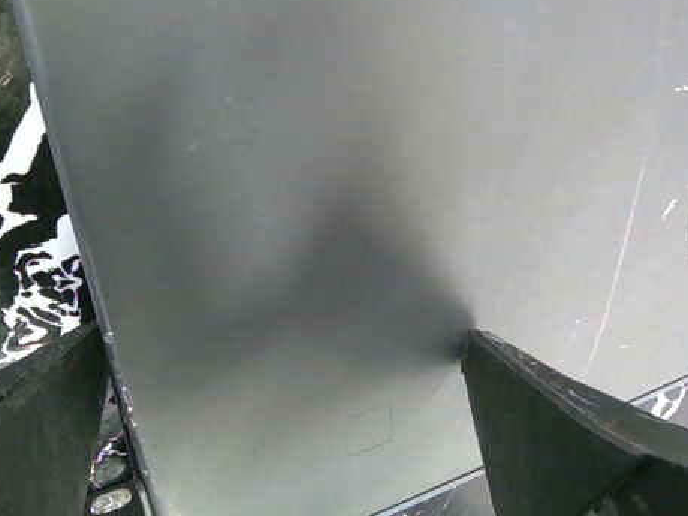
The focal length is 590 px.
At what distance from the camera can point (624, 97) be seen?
0.459 feet

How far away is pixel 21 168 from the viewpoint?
4.87 inches

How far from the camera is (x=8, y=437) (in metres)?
0.086

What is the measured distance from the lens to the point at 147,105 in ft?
0.304

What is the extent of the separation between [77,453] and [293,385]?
1.86 inches

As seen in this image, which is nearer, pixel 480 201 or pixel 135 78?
pixel 135 78

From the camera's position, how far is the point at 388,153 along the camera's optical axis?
116mm

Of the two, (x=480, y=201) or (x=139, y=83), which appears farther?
(x=480, y=201)

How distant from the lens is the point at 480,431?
0.470ft

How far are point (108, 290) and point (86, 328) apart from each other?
0.124 feet

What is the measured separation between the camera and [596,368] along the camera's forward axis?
0.182 m

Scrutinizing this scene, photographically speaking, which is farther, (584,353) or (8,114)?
(584,353)

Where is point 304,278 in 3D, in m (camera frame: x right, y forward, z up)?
(-0.008, 0.118, -0.004)

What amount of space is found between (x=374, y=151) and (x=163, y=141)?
0.040 meters

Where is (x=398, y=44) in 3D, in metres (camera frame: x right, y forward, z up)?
(0.010, 0.108, 0.039)

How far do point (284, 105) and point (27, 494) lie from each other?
8.0cm

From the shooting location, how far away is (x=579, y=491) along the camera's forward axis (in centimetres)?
9.5

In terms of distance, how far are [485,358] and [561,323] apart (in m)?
0.037

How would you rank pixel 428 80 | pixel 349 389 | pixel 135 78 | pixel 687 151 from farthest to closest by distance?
pixel 687 151 → pixel 349 389 → pixel 428 80 → pixel 135 78

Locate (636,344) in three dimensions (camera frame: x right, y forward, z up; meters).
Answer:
(0.091, 0.187, -0.027)

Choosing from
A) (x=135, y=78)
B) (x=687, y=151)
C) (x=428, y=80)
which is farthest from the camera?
(x=687, y=151)

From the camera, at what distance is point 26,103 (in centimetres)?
11.9

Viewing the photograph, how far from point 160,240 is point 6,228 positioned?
52 mm
